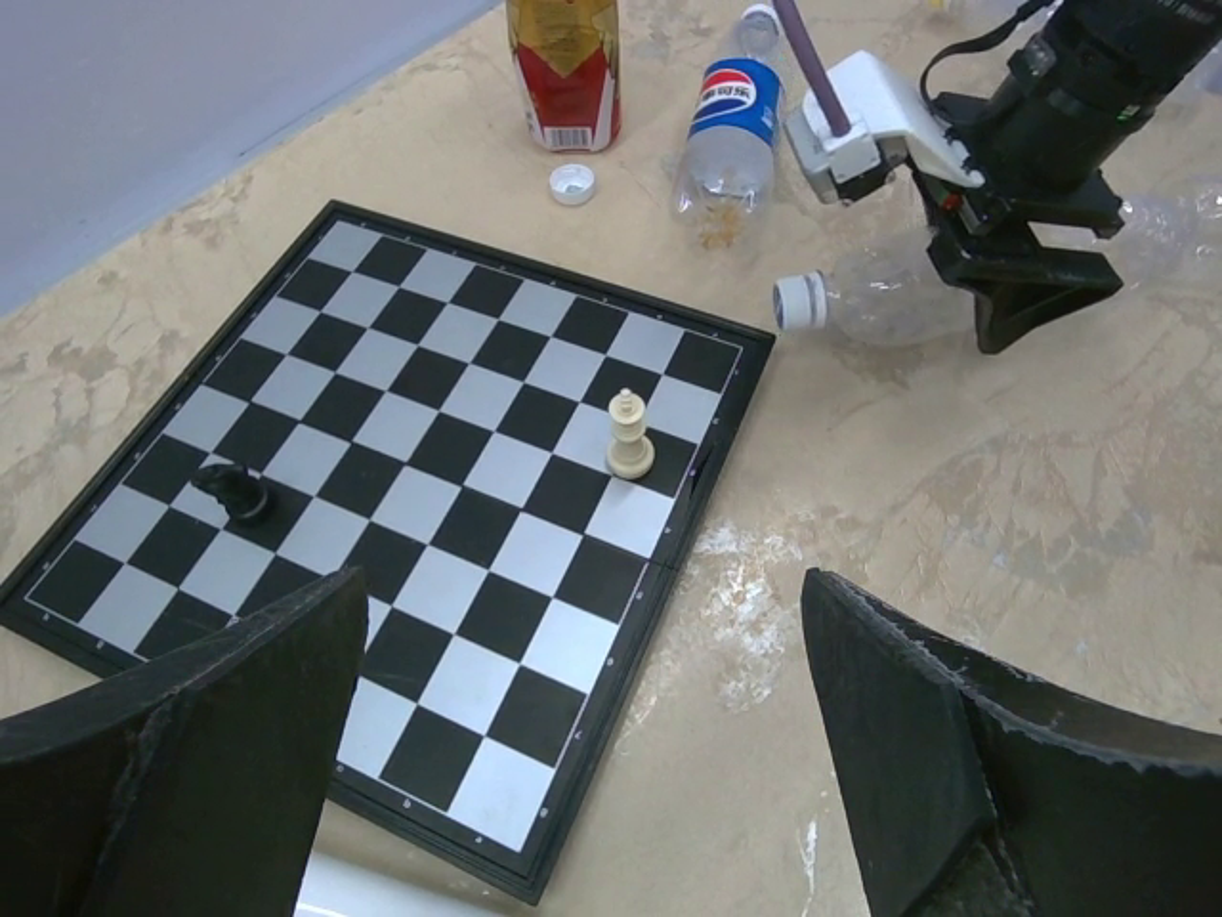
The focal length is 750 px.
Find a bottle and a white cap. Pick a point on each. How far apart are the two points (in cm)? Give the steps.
Bottle: at (562, 39), depth ≈ 47.3 cm
White cap: at (799, 297), depth ≈ 40.5 cm
Offset in the image plane ≈ 22.6 cm
Depth offset = 47.3 - 40.5 = 6.8 cm
Total distance = sqrt(offset in the image plane^2 + depth offset^2) = sqrt(22.6^2 + 6.8^2) = 23.6 cm
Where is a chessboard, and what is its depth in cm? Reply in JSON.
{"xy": [413, 383], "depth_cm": 42.8}
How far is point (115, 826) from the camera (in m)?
0.07
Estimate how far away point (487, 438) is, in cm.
40.8
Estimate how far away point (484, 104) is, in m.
0.58
